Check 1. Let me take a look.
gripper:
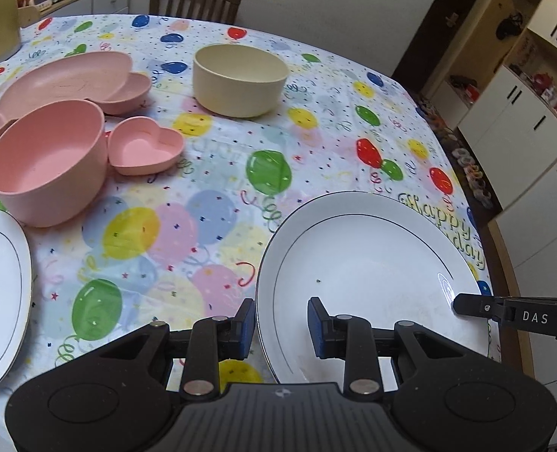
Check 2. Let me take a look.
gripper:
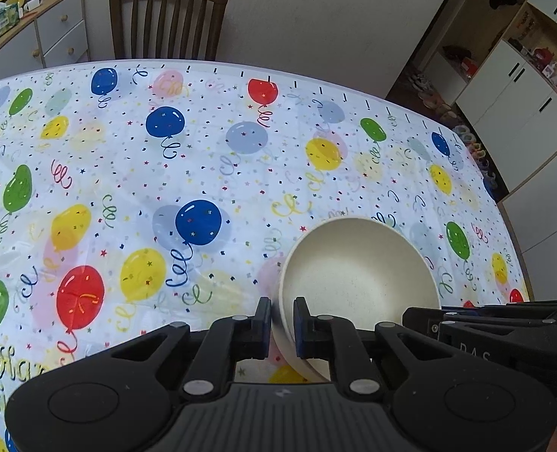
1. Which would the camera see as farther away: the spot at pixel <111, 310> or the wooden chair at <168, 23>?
The wooden chair at <168, 23>
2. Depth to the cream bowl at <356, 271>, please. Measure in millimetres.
193 millimetres
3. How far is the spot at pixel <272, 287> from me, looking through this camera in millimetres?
215 millimetres
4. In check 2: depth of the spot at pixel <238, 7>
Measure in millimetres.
733 millimetres
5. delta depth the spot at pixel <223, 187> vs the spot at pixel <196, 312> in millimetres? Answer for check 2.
60 millimetres
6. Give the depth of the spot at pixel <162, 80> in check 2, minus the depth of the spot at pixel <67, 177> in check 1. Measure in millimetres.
151 millimetres
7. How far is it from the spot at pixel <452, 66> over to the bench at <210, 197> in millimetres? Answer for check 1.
3069 millimetres
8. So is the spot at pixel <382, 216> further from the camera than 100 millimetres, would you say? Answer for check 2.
Yes
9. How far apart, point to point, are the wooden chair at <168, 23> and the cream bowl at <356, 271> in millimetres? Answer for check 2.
991 millimetres
